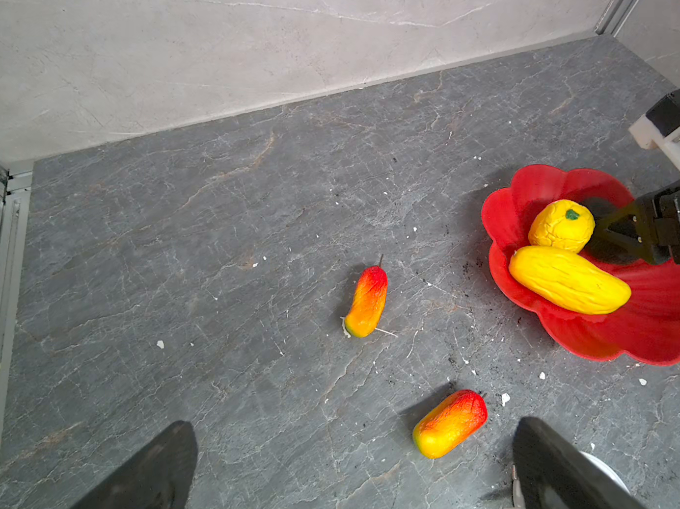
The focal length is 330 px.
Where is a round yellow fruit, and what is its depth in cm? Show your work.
Position in the image: (564, 225)
Edges: (558, 247), (567, 199)
Size in the image = sqrt((567 - 558)**2 + (247 - 199)**2) = 49 px
True size ~ 5.7 cm
Distance = focal length * true size / size in the image = 330 * 5.7 / 49 = 38.4 cm
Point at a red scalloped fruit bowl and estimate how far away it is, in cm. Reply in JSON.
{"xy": [646, 330], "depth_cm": 37.4}
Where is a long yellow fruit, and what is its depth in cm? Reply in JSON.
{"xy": [551, 270], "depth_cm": 37.7}
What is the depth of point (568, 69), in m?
0.661
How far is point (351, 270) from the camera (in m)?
0.423
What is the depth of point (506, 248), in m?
0.433
